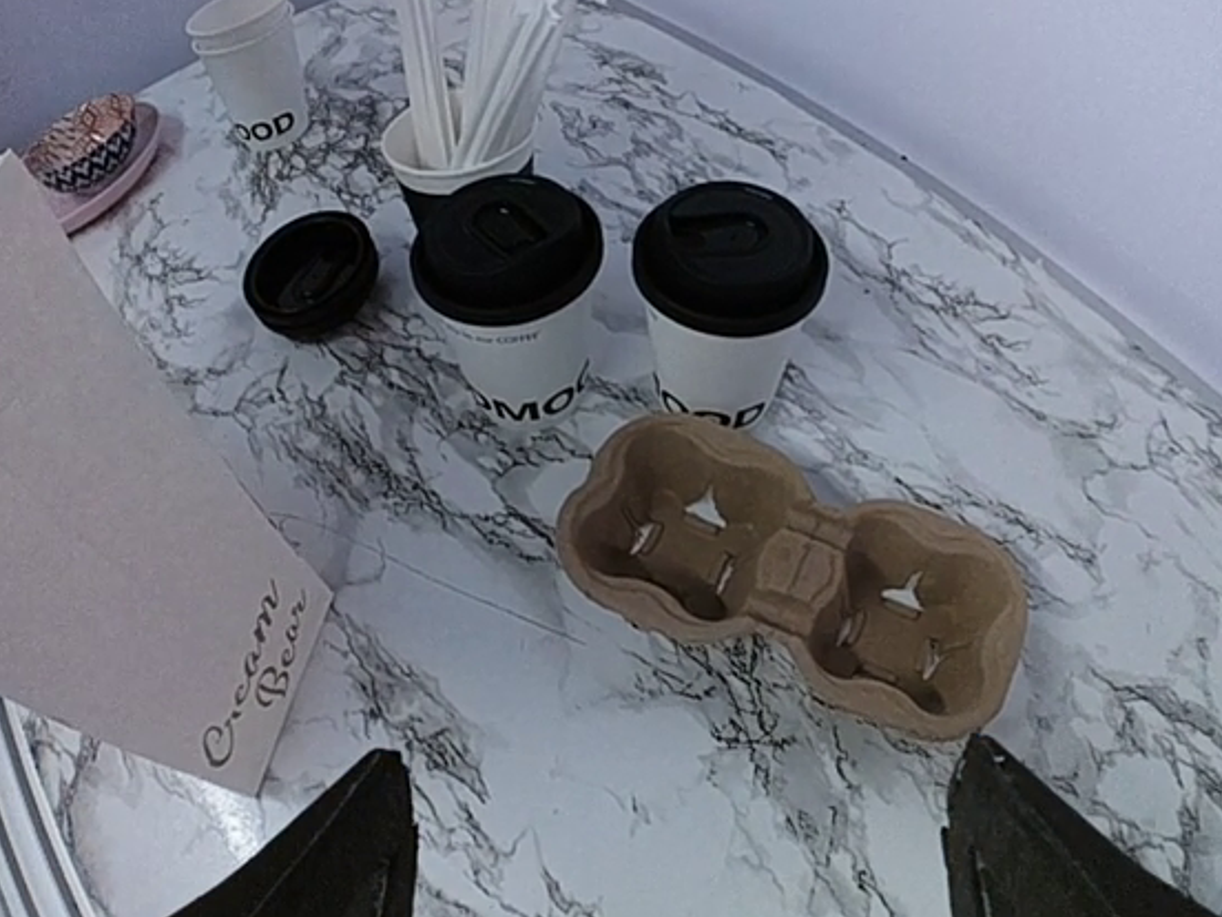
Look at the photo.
> Would shifting the lidless white cup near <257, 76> a little to the left in the picture bring it closer to the black lid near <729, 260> there?
No
> In top-left-origin pixel coordinates, would checking whether the y of the lidless white cup exceeds the y of the black lid return true?
No
> Scanning this image left to right, as in English, would you reach the lidless white cup before or after the centre?
Before
> To set a cup down right next to the brown cup tray near <897, 608>, which side of the image should it go on, right or left?
Right
> Turning the camera which way, left or right, would fail to move the paper bag near <153, 619> toward the centre of the frame?
Right
> Does the left side of the frame lie nearer to the paper bag near <153, 619> than the right side does?
Yes
